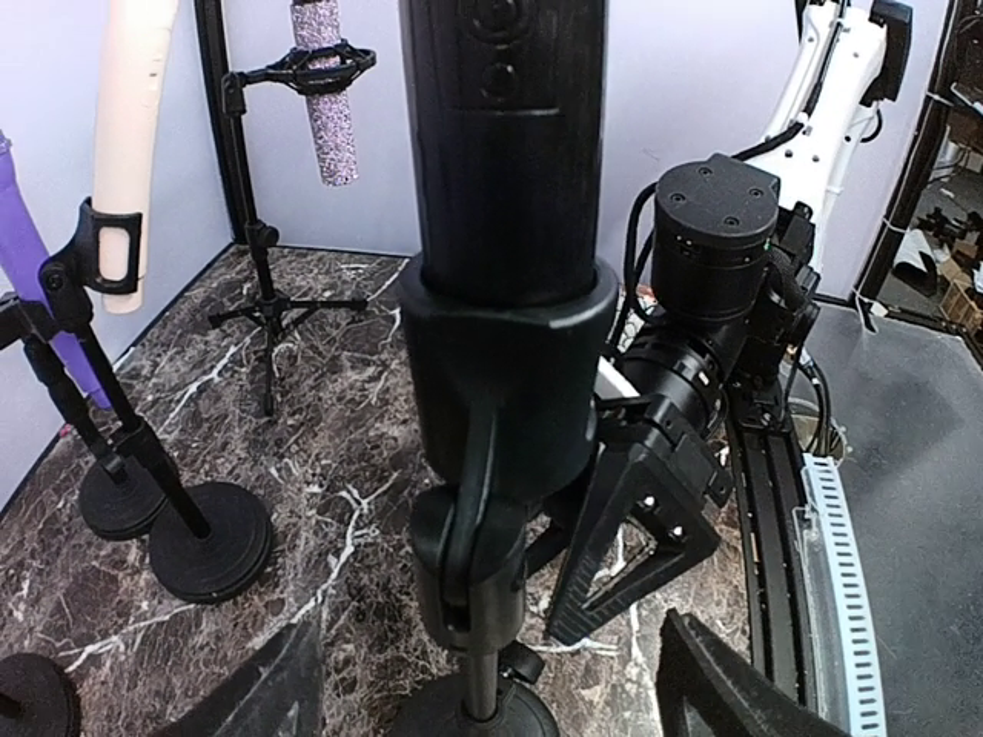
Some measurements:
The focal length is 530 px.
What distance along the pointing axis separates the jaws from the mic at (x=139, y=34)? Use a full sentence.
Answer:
The axial distance from the jaws to the mic at (x=139, y=34) is 14.4 centimeters.
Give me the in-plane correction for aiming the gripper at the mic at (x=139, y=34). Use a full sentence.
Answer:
To aim the arm at the mic at (x=139, y=34), jog it 15.0 centimeters to the left and 15.4 centimeters up.
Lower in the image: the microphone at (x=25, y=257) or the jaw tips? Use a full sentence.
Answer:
In the image, the jaw tips appear lower than the microphone at (x=25, y=257).
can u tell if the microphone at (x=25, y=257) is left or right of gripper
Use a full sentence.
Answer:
Relative to the end effector, the microphone at (x=25, y=257) falls on the left.
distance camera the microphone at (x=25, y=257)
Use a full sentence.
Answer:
The camera sees the microphone at (x=25, y=257) at a depth of 23.7 centimeters.
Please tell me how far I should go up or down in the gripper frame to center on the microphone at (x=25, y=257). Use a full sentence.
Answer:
In the eye-in-hand camera, the up/down gap between the gripper's aim and the microphone at (x=25, y=257) is 5.5 centimeters up.
